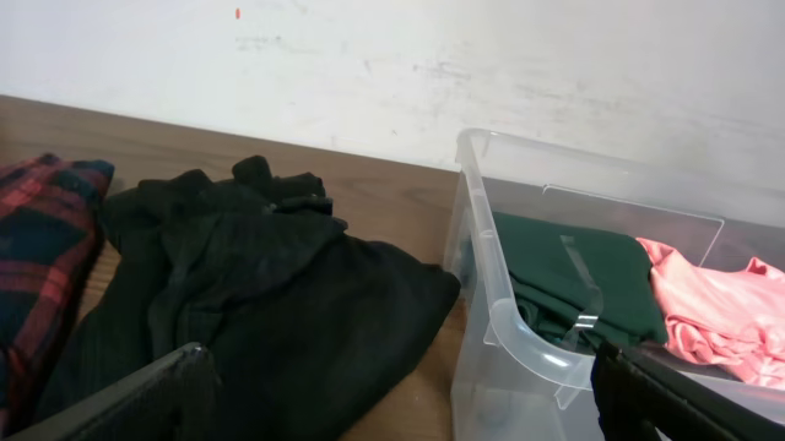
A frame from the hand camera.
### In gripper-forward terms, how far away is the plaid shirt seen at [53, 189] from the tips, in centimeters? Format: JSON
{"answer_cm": 22.8}

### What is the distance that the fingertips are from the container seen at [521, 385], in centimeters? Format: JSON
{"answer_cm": 11.1}

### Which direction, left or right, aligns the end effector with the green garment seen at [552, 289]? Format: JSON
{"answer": "right"}

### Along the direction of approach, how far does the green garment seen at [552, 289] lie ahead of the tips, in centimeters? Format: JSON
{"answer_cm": 17.6}

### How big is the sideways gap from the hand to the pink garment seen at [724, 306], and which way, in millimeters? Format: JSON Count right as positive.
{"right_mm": 286}

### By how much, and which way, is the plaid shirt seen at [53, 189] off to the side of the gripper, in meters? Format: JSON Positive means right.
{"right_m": -0.278}

